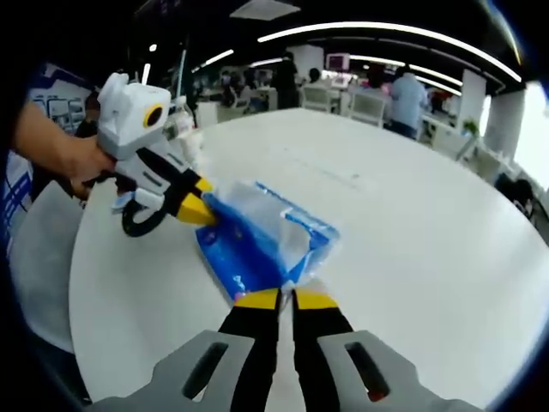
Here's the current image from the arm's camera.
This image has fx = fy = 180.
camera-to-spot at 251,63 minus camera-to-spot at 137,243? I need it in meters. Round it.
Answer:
4.0
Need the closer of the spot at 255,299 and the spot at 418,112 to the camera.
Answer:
spot at 255,299
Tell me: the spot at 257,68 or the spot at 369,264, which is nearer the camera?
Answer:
spot at 369,264
